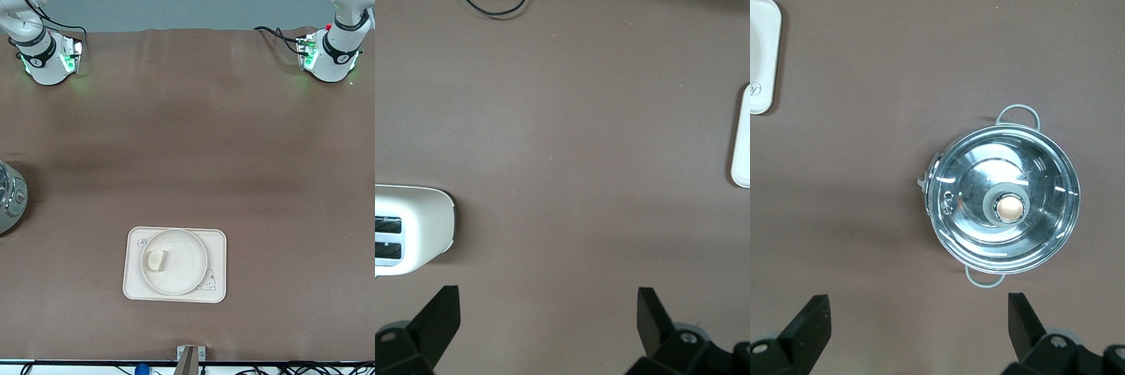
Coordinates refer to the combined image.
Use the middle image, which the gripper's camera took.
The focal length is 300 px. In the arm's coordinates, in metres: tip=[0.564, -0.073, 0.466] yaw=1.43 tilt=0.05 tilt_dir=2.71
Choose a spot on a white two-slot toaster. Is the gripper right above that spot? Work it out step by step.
White two-slot toaster: at (385, 231)
Spot straight below the gripper: (559, 211)
Offset right in the image ≈ -0.278 m
Offset up in the image ≈ -0.010 m
Image right, in the arm's axes = (cos(yaw), sin(yaw)) = (cos(1.43), sin(1.43)) = (0.140, 0.990)
Image up, in the arm's axes = (-sin(yaw), cos(yaw)) = (-0.990, 0.140)
Move = offset right × image right + offset up × image up = -0.278 × (0.140, 0.990) + (-0.010) × (-0.990, 0.140) = (-0.029, -0.277) m
Target = tip + move = (0.564, -0.073) + (-0.029, -0.277) = (0.535, -0.350) m
Distance to move = √((-0.029)² + (-0.277)²) = 0.279 m
Lined up (within 0.02 m)? 0.279 ≥ 0.02, so no
